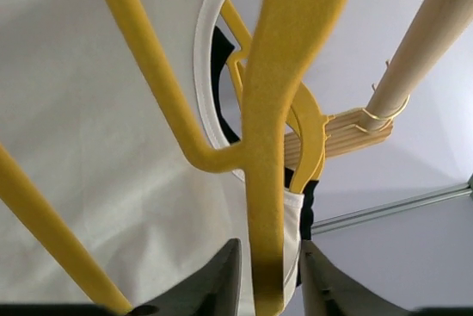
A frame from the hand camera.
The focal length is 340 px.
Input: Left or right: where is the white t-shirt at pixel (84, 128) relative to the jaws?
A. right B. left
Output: B
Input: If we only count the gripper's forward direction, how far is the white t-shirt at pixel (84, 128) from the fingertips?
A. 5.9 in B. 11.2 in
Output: A
